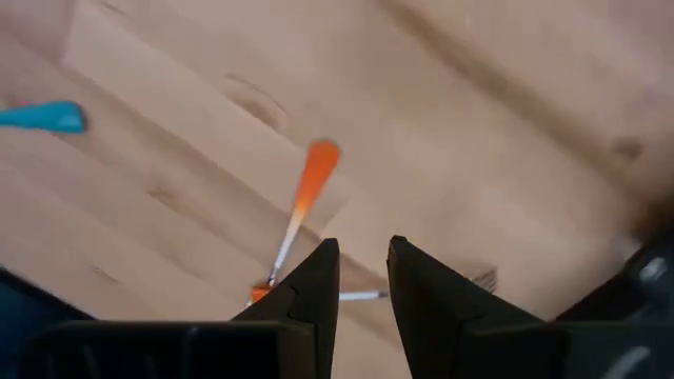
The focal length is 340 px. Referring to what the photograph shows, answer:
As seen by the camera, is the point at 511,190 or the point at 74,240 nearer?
the point at 511,190

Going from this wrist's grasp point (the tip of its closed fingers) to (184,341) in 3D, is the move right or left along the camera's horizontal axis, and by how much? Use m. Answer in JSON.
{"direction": "left", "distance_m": 0.026}

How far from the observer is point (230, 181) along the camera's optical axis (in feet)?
0.711

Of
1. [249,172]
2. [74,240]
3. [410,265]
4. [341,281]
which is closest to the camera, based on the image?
[410,265]

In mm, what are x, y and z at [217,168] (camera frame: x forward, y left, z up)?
(214, 73, 14)

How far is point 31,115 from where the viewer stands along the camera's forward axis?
0.217 m

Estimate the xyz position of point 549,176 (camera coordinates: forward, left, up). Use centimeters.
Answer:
(18.5, -11.8, 0.8)

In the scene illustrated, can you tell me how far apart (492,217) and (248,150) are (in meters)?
0.151

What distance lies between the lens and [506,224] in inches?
7.91

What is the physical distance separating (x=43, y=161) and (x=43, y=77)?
0.060 m

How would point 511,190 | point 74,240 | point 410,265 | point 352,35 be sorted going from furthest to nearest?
point 74,240 > point 511,190 > point 352,35 > point 410,265

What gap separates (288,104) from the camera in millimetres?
191

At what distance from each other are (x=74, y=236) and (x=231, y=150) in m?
0.154

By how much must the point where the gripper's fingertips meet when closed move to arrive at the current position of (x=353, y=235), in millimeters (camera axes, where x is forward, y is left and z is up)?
(110, -2, -10)

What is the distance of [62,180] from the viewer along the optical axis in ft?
0.775

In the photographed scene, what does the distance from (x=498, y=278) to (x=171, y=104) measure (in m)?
0.229

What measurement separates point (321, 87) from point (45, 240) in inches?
9.81

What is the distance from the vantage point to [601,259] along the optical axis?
0.201m

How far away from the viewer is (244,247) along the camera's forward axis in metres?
0.236

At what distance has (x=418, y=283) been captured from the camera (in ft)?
0.261

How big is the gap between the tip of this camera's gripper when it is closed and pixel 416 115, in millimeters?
100

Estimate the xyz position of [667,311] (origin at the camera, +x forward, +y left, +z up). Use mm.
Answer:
(185, -182, -66)

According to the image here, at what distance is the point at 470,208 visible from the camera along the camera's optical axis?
0.200 meters

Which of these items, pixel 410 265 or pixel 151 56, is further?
pixel 151 56

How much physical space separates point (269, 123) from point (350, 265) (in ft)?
0.349

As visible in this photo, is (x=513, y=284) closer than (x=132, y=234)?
Yes

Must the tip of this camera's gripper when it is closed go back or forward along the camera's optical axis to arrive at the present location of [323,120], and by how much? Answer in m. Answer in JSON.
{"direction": "forward", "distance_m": 0.083}
